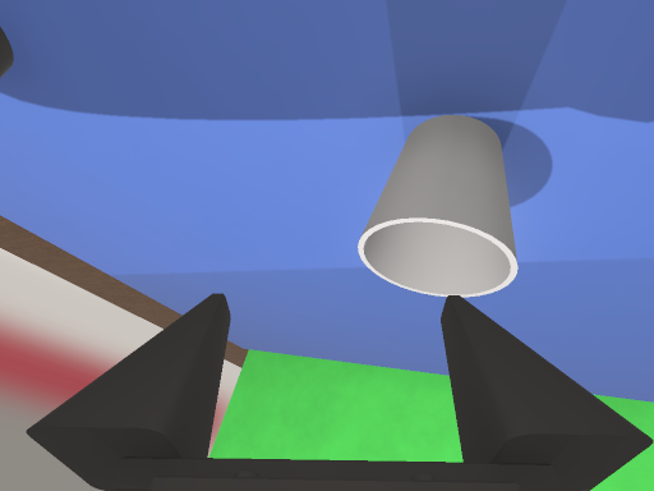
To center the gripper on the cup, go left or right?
right
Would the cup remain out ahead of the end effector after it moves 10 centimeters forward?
No.
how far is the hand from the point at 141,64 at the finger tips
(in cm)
21.1
